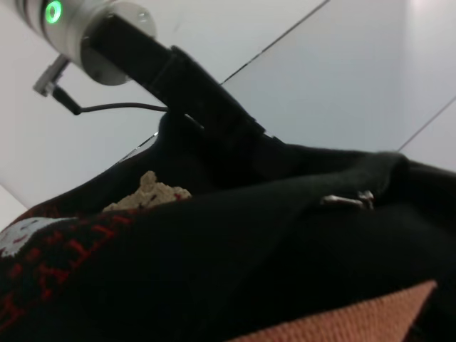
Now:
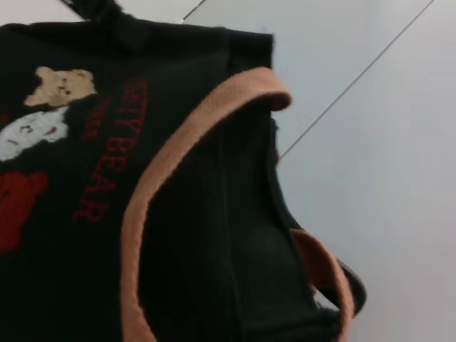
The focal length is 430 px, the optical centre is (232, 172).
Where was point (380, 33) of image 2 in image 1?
[401, 124]
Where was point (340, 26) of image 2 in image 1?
[361, 114]
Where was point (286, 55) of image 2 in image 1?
[306, 137]
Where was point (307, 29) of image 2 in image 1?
[328, 114]
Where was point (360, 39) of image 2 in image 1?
[380, 129]
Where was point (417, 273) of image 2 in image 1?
out of view
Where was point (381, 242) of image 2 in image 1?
out of view
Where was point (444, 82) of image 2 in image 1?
out of view
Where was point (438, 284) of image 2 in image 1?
out of view
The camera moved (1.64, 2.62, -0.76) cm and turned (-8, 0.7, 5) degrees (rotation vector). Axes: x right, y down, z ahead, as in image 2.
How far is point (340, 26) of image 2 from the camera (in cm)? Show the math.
In image 1: (361, 114)
Lens distortion: small
Without the rotation = (361, 114) rotated by (8, -0.7, -5) degrees = (351, 40)
Disparity in y = 40 − 26 = 14 px
Pixels from centre = 40 − 172 = -132 px
Depth = (focal length × move down − pixels from centre × move ahead) / disparity = (430 × 2.62 − (-132) × (-0.76)) / 14 = (1126.6 − 100.32) / 14 = 1026.28 / 14 = 73.3 cm
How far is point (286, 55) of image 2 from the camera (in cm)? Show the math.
In image 1: (306, 137)
Lens distortion: small
Without the rotation = (306, 137) rotated by (8, -0.7, -5) degrees = (296, 69)
Disparity in y = 69 − 55 = 14 px
Pixels from centre = 69 − 172 = -103 px
Depth = (focal length × move down − pixels from centre × move ahead) / disparity = (430 × 2.62 − (-103) × (-0.76)) / 14 = (1126.6 − 78.28) / 14 = 1048.32 / 14 = 74.9 cm
